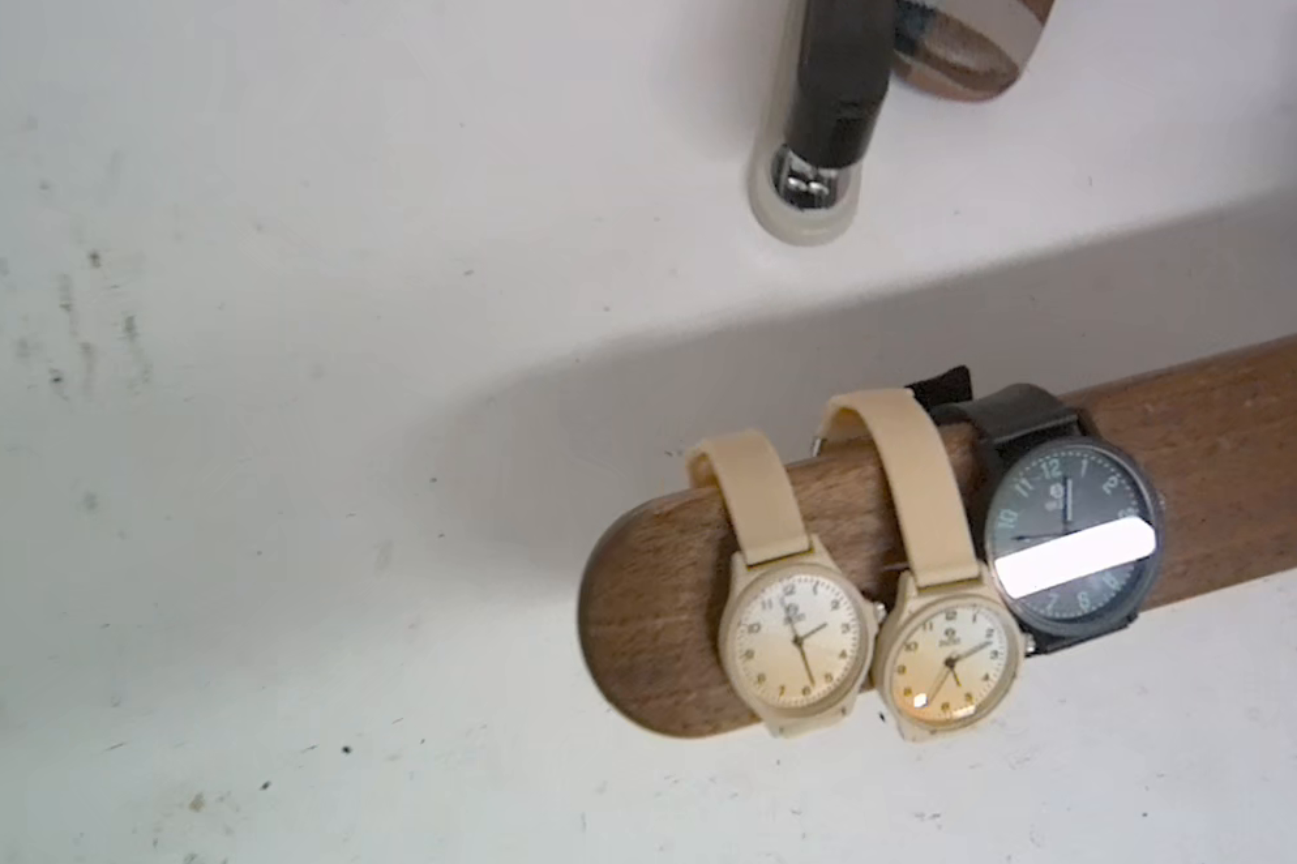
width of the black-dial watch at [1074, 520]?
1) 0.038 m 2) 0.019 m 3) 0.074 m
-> 1)
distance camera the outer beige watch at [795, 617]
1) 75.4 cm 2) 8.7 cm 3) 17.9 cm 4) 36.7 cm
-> 3)
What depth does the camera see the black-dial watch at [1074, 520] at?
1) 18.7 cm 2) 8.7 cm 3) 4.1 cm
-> 1)
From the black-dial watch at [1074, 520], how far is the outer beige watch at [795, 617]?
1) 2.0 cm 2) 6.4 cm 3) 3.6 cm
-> 2)
